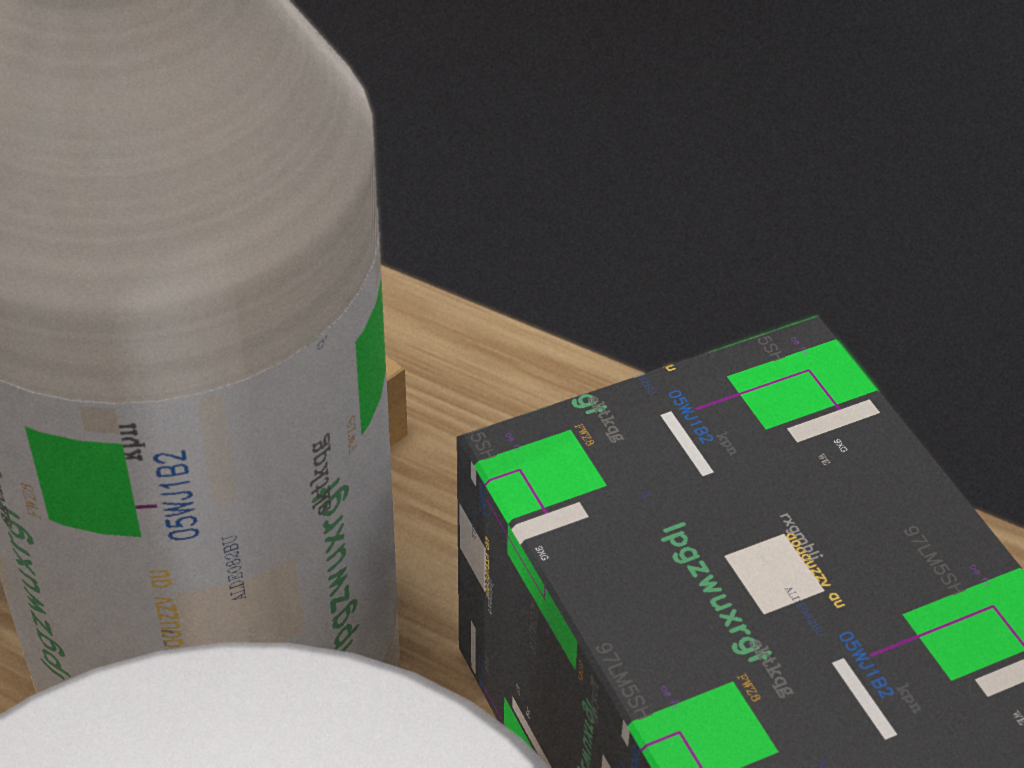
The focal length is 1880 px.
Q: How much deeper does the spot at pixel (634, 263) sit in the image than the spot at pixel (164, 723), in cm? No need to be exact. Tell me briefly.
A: Around 116 cm, I think.
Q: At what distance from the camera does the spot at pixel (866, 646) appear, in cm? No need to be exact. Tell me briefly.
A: About 28 cm.
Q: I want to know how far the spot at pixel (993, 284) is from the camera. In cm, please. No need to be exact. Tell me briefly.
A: Somewhere near 133 cm.
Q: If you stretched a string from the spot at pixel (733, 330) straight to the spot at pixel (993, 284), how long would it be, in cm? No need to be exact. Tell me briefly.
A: Estimated: 19 cm.
